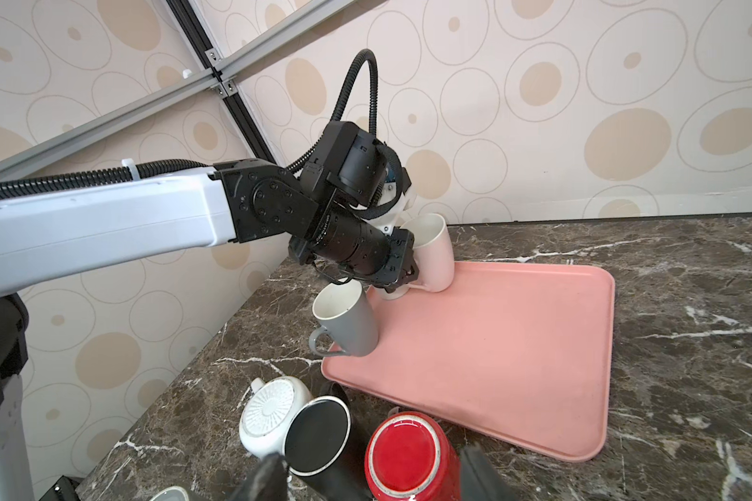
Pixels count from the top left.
Input: The pink tray at (x=511, y=357) narrower than 68 centimetres?
Output: Yes.
Input: Which way, up or down in the image, would the pink tray at (x=511, y=357) have to slide to end up at the pale pink mug?
Output: up
Input: If we moved the pink tray at (x=511, y=357) instead of the camera, which way sideways would it need to go to be horizontally centred in the photo?
Output: left
